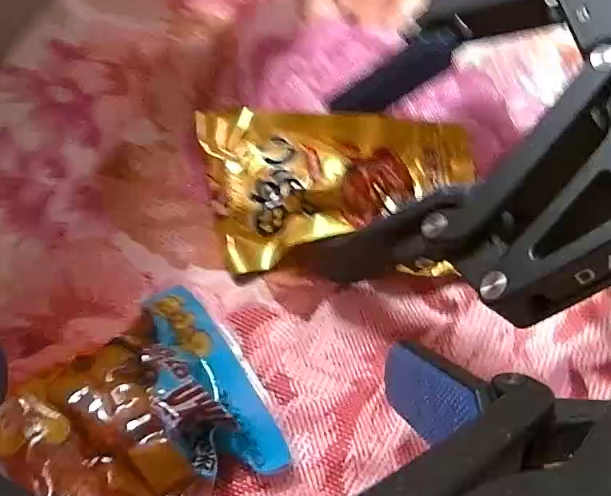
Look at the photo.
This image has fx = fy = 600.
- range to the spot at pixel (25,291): 0.165 meters.
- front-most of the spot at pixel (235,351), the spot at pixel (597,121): The spot at pixel (597,121).
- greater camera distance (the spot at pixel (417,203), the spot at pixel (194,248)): The spot at pixel (194,248).
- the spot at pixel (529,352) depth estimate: 0.185 meters.
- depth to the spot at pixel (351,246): 0.179 meters.
